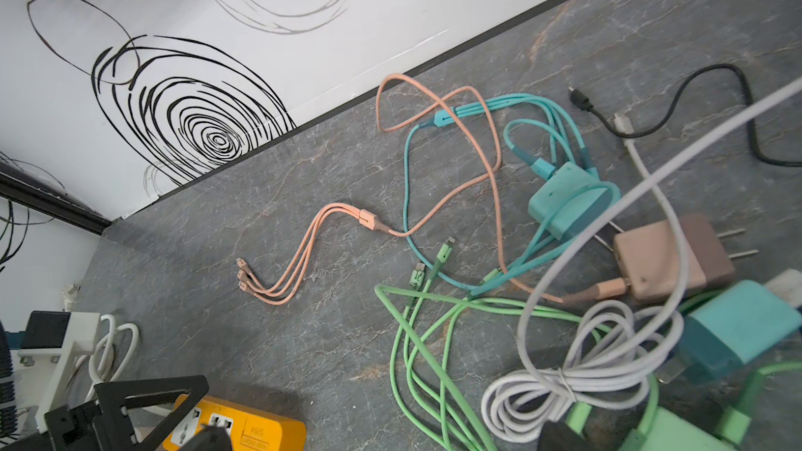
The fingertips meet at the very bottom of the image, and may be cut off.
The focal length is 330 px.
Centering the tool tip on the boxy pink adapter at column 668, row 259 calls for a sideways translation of 16.8 centimetres to the right.
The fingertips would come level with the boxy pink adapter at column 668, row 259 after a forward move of 10.5 centimetres.
